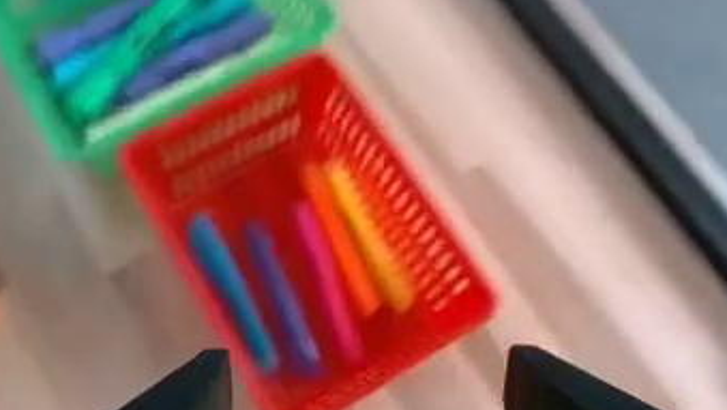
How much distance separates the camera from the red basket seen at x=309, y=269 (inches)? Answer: about 13.9 inches
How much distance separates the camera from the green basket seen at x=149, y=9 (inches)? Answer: about 14.5 inches
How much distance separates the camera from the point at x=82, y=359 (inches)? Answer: about 12.8 inches
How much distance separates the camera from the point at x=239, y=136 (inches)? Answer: about 13.8 inches
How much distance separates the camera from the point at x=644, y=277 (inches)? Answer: about 14.9 inches
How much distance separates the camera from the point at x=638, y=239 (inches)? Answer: about 15.3 inches
